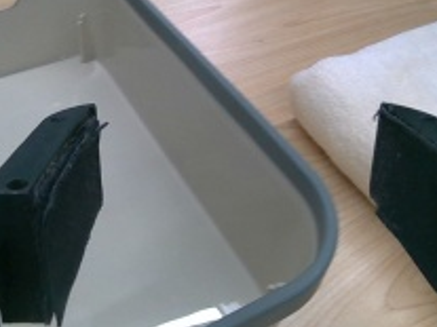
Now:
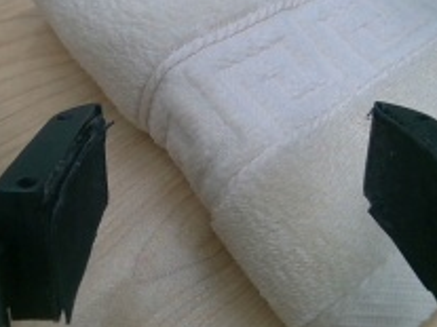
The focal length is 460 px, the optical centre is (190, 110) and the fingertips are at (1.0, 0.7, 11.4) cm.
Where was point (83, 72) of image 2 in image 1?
[334, 167]
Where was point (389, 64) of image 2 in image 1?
out of view
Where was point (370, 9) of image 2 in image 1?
out of view
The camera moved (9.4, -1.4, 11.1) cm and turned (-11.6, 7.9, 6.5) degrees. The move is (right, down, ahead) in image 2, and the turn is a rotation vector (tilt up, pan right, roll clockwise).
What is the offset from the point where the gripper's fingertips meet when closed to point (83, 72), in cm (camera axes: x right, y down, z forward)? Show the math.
In image 1: (334, 167)
Lens distortion: small
With the camera's turn undone = (334, 167) rotated by (11.6, -7.9, -6.5) degrees = (267, 61)
Disparity in x = 267 - 83 = 184 px
Pixels from centre = 267 - 190 = 77 px
Depth = (focal length * move right - pixels from centre * move ahead) / disparity = (460 * 9.4 - 77 * 11.1) / 184 = (4324 - 854.7) / 184 = 3469.3 / 184 = 18.9 cm
Right of the camera = (x - centre x) * depth / focal length = (83 - 190) * 18.9 / 460 = -4.4 cm
Down from the camera = (y - centre y) * depth / focal length = (72 - 110) * 18.9 / 460 = -1.6 cm
From the fingertips = (right, down, depth) - fingertips = (-4.4, -1.6, 18.9) - (1.0, 0.7, 11.4) = (-5.4, -2.3, 7.5) cm
Between the fingers? no
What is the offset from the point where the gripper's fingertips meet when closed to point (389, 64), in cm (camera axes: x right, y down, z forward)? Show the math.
In image 1: out of view, so can't triangulate
Estimated depth ≈ 16.4 cm
Right of the camera = (x - centre x) * depth / focal length = (389 - 190) * 16.4 / 460 = 7.1 cm
Down from the camera = (y - centre y) * depth / focal length = (64 - 110) * 16.4 / 460 = -1.6 cm
From the fingertips = (right, down, depth) - fingertips = (7.1, -1.6, 16.4) - (1.0, 0.7, 11.4) = (6.1, -2.3, 5.0) cm
Between the fingers? no
